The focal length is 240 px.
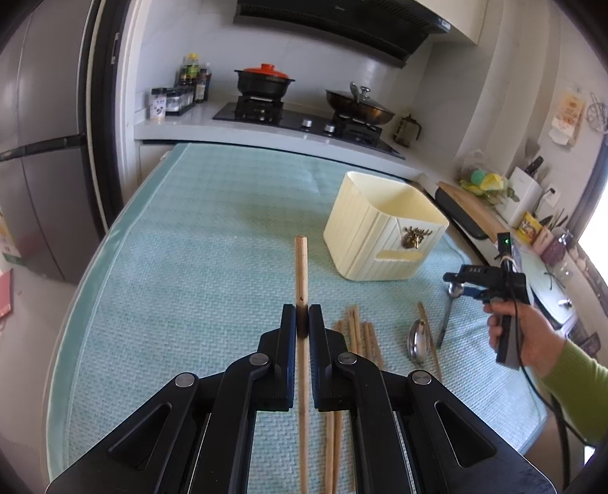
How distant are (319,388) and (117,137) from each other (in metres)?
0.78

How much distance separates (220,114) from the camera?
716 millimetres

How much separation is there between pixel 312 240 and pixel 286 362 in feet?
1.11

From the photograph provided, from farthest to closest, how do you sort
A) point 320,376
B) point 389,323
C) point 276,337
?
point 389,323
point 276,337
point 320,376

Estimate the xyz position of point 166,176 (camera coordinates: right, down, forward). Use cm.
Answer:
(-30.4, -15.7, 45.3)

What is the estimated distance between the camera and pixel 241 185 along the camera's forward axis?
491 mm

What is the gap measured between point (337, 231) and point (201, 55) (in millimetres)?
1138

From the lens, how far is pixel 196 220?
37.2cm

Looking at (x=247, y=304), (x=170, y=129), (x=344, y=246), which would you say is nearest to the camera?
(x=247, y=304)

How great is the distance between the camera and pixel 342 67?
0.97m

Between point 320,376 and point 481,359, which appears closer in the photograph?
point 320,376

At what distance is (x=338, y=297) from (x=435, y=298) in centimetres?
19.4

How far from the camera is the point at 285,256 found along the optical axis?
0.36 meters

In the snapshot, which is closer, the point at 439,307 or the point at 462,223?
the point at 439,307

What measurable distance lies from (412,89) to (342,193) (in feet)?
4.04

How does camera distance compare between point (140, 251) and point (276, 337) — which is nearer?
point (276, 337)

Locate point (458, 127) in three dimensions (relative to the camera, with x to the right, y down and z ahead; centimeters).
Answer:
(70.6, -54.9, 83.0)

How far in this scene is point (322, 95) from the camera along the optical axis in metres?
1.07

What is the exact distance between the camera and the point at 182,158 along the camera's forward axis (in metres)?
0.53

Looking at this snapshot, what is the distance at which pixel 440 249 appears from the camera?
0.50 meters

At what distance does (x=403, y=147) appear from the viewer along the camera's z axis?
1112 millimetres

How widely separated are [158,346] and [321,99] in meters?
1.27

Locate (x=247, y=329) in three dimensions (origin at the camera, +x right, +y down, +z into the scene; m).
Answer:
(-0.064, 0.094, 0.256)
